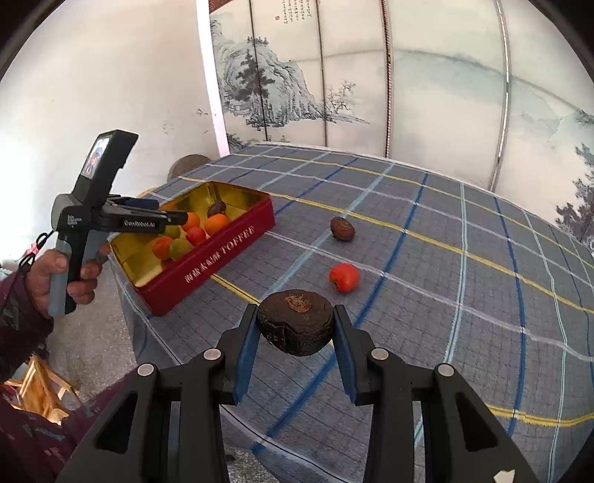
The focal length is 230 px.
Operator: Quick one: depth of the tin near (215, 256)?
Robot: 28.0 centimetres
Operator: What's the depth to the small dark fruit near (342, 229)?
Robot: 30.7 centimetres
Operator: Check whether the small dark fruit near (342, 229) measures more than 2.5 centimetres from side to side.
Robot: yes
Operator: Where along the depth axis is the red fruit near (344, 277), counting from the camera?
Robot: 23.4 centimetres
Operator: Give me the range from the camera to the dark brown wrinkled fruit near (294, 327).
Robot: 9.6 centimetres
